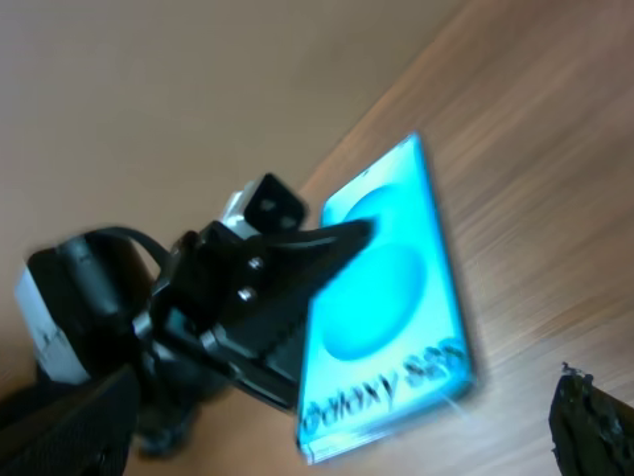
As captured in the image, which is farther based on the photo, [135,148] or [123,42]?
[135,148]

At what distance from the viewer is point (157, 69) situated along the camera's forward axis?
47.6 centimetres

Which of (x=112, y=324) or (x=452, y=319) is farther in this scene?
(x=112, y=324)

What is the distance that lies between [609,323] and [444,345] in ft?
1.12

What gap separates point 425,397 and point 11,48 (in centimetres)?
48.5

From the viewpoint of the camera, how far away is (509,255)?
44.8 cm

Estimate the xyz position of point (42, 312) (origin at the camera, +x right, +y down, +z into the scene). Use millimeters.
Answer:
(-151, 41, 247)

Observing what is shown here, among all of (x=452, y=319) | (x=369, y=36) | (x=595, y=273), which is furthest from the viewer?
(x=369, y=36)

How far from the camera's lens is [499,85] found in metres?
0.48

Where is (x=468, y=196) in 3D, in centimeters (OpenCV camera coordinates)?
(17.8, -4.9, 49.2)

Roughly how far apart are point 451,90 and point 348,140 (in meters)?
0.18

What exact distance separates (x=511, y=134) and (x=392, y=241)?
1.195ft

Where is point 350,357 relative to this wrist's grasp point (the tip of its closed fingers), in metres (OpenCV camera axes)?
(0.006, 0.008, 0.058)

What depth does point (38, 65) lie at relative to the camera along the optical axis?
0.43 metres

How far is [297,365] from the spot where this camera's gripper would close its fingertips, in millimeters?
122

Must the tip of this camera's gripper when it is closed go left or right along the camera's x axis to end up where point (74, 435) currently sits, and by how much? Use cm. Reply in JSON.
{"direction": "left", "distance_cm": 4.8}

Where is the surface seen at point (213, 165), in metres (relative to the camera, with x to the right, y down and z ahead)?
(-0.145, -0.102, 0.617)

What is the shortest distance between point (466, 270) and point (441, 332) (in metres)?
0.38

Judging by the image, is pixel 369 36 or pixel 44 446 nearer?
pixel 44 446

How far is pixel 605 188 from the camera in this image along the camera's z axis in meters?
0.39

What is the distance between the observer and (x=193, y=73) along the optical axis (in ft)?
1.62

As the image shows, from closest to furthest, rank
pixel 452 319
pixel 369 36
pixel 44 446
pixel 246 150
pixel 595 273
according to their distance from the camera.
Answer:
pixel 44 446, pixel 452 319, pixel 595 273, pixel 369 36, pixel 246 150

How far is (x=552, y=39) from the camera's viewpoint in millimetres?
440

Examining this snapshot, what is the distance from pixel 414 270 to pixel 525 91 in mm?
401

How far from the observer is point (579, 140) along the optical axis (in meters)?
0.41

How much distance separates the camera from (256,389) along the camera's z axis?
222 millimetres

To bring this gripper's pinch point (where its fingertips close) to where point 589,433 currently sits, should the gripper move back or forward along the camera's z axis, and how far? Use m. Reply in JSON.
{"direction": "back", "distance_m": 0.017}
